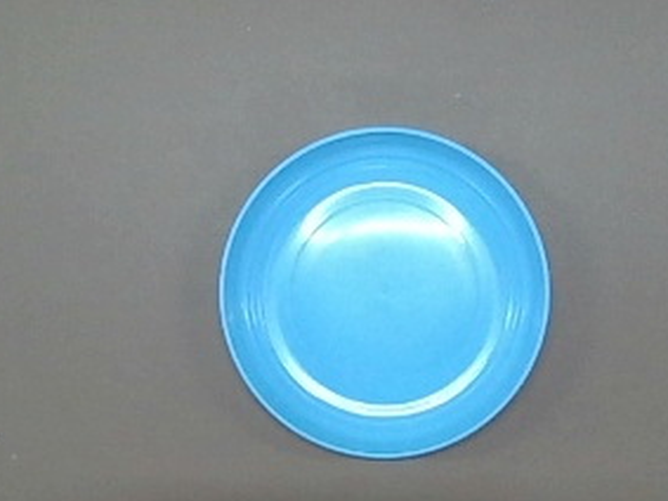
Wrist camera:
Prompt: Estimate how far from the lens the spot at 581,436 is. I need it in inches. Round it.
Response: Its depth is about 22 inches.

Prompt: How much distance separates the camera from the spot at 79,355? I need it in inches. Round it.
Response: Roughly 23 inches from the viewpoint.

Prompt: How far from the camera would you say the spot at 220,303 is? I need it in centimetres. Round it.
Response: Somewhere near 55 centimetres.

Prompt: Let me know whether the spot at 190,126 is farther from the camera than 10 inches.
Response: Yes.

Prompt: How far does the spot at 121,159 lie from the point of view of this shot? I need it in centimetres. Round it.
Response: 59 centimetres, roughly.

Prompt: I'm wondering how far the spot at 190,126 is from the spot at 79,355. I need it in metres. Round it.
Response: Roughly 0.16 metres.

